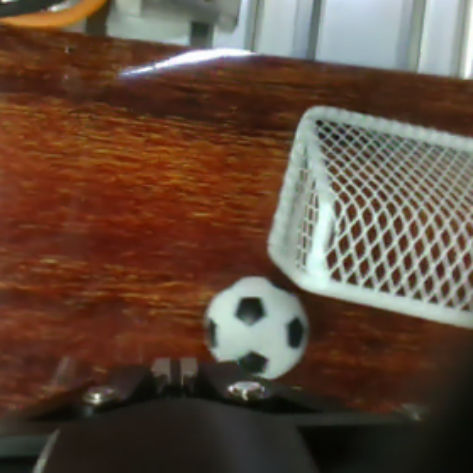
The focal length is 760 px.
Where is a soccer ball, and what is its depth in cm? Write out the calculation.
Pixel: (256, 319)
Edge pixels: (208, 306), (306, 345)
Span in the image = √((306 − 208)² + (345 − 306)²) = 105 px
Physical span ≈ 3.6 cm
Depth = focal length × physical span / span in the image = 760 × 3.6 / 105 = 26.1 cm
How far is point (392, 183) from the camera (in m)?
0.28
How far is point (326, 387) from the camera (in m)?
0.29
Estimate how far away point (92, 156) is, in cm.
28.4
